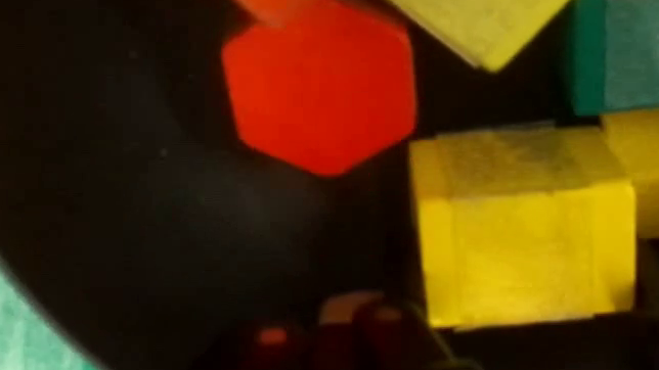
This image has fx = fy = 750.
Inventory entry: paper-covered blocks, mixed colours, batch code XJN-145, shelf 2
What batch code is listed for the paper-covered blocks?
The batch code listed is XJN-145.
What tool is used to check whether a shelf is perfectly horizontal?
A spirit level
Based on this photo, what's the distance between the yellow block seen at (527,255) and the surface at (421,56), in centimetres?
My estimate is 5.2 centimetres.
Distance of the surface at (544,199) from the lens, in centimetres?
It's 13.3 centimetres away.
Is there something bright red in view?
Yes, there is a bright red shape with angled sides near the top.
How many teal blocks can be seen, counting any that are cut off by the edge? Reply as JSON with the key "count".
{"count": 1}
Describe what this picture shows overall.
Several brightly coloured block-like objects, in red, yellow and teal, sit on a dark surface with a curved edge. The most complete one is a yellow box shape at the right, and a pale green area shows in the lower left corner. Some dark, blurry shapes with reddish tips are at the bottom edge.
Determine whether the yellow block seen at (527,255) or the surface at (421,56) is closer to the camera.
The yellow block seen at (527,255), by the look of it.
